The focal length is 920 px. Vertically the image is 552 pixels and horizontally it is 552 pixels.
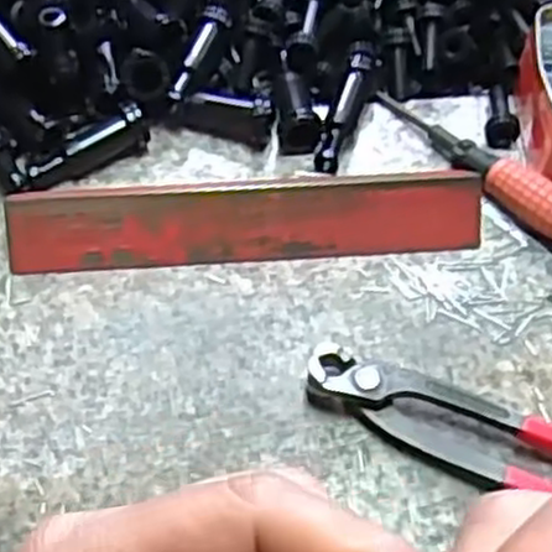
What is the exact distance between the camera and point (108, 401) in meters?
0.408

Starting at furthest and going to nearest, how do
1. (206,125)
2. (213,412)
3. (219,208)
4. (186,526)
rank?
(206,125), (219,208), (213,412), (186,526)

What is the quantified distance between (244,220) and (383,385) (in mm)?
110

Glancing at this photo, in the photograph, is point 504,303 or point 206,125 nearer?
point 504,303

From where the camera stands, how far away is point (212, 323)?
1.431ft

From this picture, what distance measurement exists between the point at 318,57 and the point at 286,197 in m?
0.111

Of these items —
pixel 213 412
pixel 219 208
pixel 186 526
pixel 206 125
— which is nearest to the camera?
pixel 186 526

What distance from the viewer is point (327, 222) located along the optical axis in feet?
1.494

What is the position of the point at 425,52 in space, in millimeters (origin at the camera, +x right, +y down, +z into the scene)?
(83, -124, 529)

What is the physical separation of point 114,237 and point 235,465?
0.423ft

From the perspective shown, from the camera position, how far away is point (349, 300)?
448 mm

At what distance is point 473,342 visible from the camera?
0.438 metres

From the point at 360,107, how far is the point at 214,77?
86 mm

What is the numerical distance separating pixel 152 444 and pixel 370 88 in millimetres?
237

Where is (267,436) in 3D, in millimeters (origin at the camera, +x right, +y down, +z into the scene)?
(-4, 71, 403)

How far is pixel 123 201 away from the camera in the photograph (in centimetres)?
44.3

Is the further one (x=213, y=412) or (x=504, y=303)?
(x=504, y=303)

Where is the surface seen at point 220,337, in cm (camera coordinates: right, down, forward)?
(-2.6, 2.9, 43.2)

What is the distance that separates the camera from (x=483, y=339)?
439 millimetres

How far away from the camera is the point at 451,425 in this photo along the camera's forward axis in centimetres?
41.1

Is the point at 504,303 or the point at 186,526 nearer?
the point at 186,526

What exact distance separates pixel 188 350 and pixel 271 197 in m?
0.086

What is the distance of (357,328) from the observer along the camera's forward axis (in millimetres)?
439
